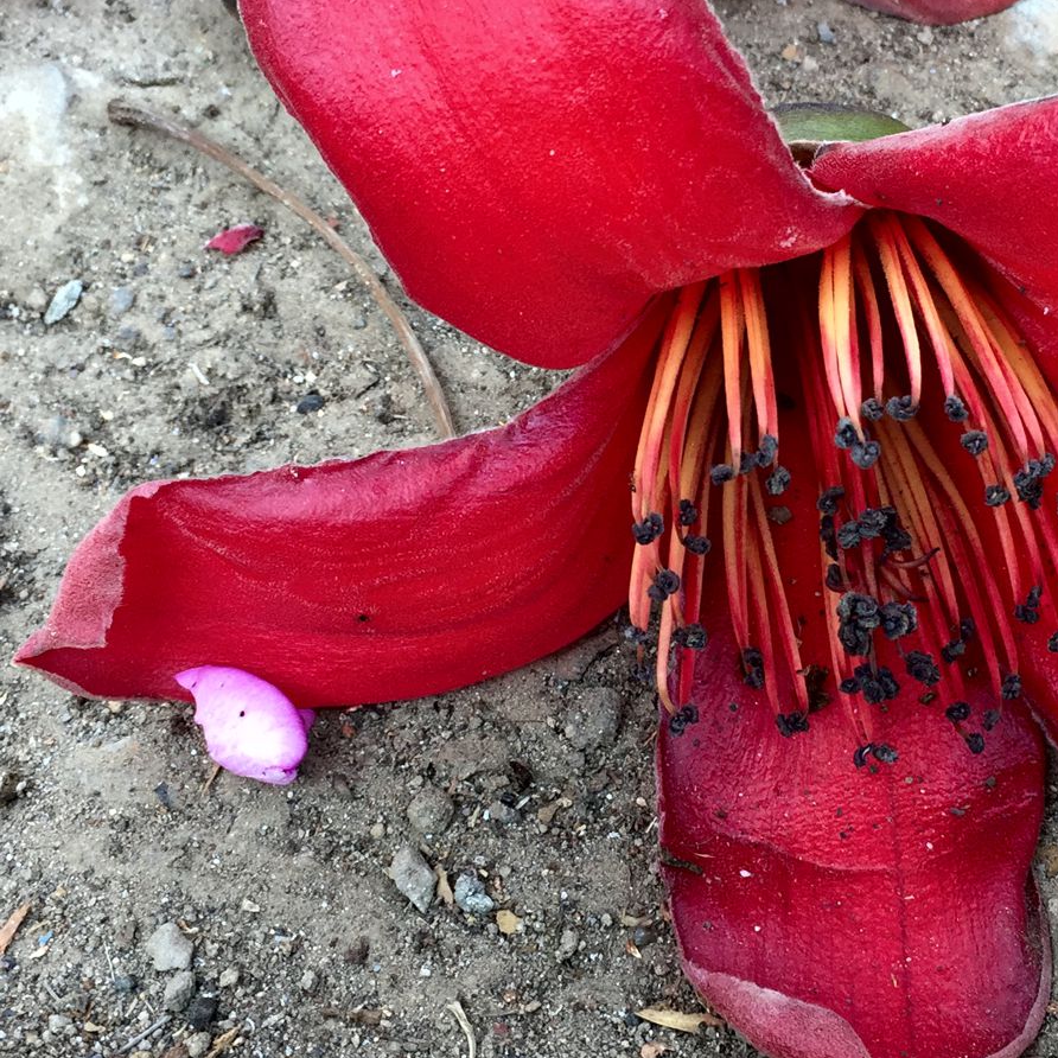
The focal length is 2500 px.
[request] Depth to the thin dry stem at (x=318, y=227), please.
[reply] That's 0.280 metres.
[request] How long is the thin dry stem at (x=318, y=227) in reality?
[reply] 0.053 metres end to end.
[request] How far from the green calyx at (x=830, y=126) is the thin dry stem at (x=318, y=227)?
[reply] Approximately 0.070 metres.
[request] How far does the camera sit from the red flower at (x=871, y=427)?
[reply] Depth: 0.243 metres.
